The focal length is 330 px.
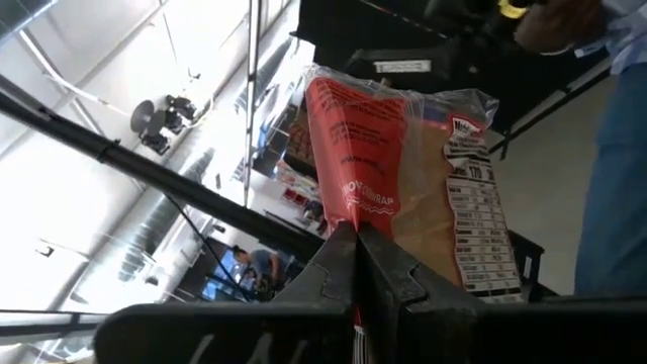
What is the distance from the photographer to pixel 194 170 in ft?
11.71

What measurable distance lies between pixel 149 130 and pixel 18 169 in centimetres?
95.2

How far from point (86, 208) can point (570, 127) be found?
3.58m

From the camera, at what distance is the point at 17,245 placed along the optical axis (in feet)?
7.84

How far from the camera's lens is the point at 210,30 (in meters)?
3.26

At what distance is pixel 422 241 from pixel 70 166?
316.5cm

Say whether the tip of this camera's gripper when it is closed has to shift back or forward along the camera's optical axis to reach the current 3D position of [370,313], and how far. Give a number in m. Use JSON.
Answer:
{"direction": "back", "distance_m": 0.022}

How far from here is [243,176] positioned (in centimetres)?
438.3

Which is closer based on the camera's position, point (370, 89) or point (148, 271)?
point (370, 89)

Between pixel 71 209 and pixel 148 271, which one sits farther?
pixel 148 271

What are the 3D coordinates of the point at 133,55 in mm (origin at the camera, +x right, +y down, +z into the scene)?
(-1536, -1044, 2596)

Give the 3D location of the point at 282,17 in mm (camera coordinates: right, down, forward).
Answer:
(-522, -2021, 3923)

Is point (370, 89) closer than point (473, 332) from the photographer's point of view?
No

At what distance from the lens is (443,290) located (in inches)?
2.48

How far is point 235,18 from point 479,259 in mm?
3987

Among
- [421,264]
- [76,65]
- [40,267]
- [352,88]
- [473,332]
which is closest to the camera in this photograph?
[473,332]

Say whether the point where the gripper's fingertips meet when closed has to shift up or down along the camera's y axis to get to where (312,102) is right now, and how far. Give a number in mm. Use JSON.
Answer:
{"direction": "up", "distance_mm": 53}

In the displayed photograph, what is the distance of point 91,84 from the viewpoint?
7.733ft

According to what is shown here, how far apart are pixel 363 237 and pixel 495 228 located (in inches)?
3.11

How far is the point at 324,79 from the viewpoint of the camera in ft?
0.43

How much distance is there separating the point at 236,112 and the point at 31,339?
268.0 cm

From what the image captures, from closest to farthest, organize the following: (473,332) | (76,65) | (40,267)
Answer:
(473,332)
(76,65)
(40,267)

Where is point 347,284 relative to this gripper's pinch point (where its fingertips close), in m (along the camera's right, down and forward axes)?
(-0.006, 0.001, -0.044)

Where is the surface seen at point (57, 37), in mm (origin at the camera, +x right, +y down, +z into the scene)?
(-1678, -922, 2024)

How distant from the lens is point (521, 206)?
1.75m

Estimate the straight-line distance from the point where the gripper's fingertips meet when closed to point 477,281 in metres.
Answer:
0.06

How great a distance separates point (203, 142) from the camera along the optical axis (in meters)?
3.57
